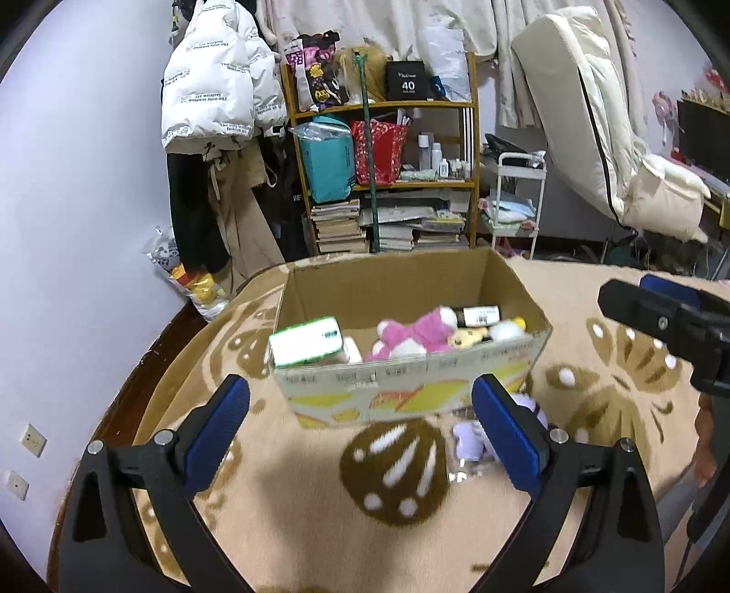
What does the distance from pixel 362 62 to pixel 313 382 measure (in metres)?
1.058

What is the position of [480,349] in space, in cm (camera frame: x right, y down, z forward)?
(9.3, 4.0, 20.4)

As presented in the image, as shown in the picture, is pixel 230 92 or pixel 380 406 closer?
pixel 380 406

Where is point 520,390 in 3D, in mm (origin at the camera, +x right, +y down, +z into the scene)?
(186, 108, 279)

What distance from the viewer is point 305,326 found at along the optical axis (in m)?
0.206

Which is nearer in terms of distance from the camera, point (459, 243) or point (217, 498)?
point (217, 498)

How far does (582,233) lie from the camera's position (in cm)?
125.4

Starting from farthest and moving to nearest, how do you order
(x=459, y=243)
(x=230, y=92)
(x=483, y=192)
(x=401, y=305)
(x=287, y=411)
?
(x=459, y=243)
(x=483, y=192)
(x=230, y=92)
(x=401, y=305)
(x=287, y=411)

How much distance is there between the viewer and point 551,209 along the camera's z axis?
1.229 m

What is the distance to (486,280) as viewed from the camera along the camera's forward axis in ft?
1.098

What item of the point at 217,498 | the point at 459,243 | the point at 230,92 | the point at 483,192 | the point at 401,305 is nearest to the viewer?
the point at 217,498

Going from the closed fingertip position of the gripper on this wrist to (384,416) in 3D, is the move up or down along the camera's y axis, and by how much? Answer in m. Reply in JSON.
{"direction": "down", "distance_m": 0.083}

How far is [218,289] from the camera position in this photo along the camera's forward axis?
104.6 centimetres

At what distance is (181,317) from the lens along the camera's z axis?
3.618ft

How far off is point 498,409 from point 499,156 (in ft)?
3.113

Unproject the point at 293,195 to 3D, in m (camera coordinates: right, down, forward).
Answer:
(-0.290, -0.441, 1.128)

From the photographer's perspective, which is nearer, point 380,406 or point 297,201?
point 380,406

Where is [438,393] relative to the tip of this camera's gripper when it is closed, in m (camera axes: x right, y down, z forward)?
(0.071, 0.054, 0.112)

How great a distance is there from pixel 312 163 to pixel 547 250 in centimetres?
132.7

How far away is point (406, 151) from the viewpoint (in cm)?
107.7

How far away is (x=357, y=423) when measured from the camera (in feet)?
0.877

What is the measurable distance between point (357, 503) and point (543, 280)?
47.4 cm

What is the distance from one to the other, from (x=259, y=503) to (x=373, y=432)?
0.141 metres

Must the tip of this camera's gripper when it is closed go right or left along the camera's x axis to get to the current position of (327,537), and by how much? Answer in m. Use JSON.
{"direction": "left", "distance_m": 0.029}

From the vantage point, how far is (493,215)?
0.927 meters

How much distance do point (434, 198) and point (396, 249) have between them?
27.7cm

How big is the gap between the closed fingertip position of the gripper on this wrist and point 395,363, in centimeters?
7.7
